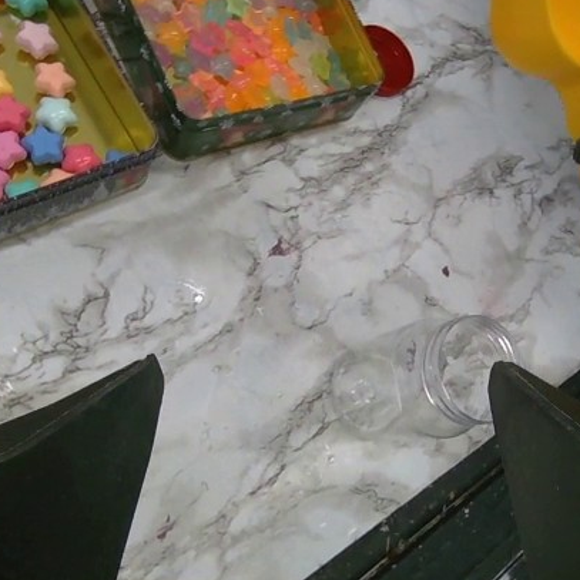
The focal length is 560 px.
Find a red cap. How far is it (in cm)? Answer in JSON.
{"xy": [394, 54], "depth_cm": 50.0}
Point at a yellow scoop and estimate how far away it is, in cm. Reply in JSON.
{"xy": [546, 19], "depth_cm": 24.9}
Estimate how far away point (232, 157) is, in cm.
41.2
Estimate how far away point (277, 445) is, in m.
0.38
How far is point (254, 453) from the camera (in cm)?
36.9
